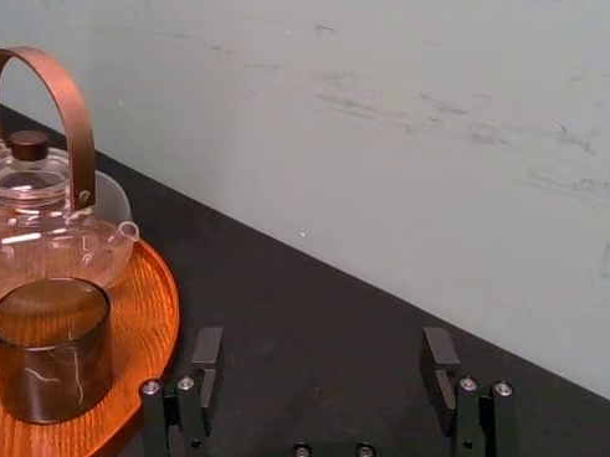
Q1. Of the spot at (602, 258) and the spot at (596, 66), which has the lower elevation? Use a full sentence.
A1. Of the spot at (602, 258) and the spot at (596, 66), the spot at (602, 258) is lower.

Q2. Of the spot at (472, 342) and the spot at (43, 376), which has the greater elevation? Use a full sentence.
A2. The one that's higher is the spot at (43, 376).

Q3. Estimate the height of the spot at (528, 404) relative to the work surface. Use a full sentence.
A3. The spot at (528, 404) is 0.0 inches above the work surface.

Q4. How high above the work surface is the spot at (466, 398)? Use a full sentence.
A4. The spot at (466, 398) is 6.7 inches above the work surface.

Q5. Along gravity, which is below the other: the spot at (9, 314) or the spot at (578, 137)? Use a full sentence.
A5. Of the spot at (9, 314) and the spot at (578, 137), the spot at (9, 314) is lower.

